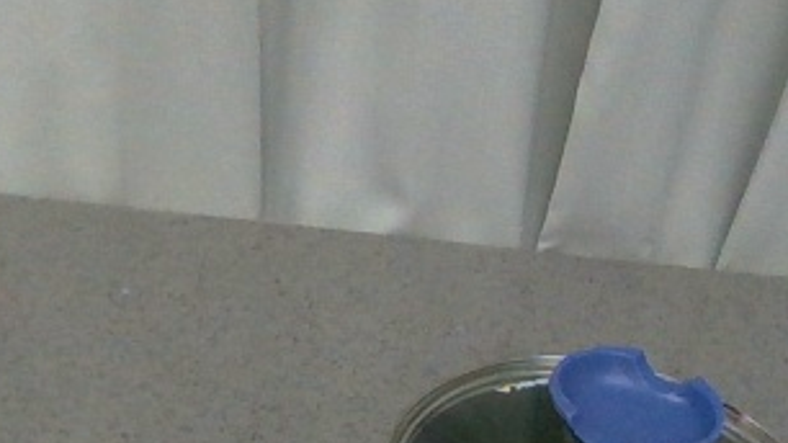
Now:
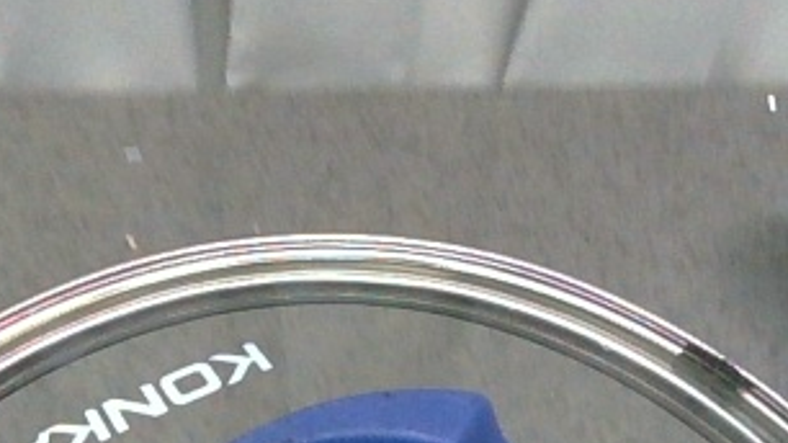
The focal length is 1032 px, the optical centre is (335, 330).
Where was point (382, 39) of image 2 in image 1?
[639, 229]
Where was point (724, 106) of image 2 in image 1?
out of view
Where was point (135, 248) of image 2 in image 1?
[483, 319]
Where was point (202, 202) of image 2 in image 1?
[523, 303]
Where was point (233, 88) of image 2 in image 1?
[541, 250]
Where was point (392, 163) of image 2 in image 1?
[640, 299]
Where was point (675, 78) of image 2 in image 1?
out of view
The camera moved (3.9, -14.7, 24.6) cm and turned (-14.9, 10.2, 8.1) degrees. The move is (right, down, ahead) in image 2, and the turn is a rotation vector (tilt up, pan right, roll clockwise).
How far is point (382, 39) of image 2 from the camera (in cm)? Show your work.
Same point in image 1: (639, 229)
Lens distortion: small
Corrected for the turn = (639, 229) rotated by (14.9, -10.2, -8.1) degrees = (423, -78)
Shift in y = -78 - 39 = -117 px
Pixels from centre = -78 - 330 = -408 px
Depth = (focal length × move down - pixels from centre × move ahead) / shift = (1032 × (-14.7) - (-408) × 24.6) / (-117) = (-15170.4 - (-10036.8)) / (-117) = -5133.6 / (-117) = 43.9 cm
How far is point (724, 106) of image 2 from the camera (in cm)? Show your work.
Same point in image 1: out of view, so can't triangulate
Depth ≈ 46.3 cm
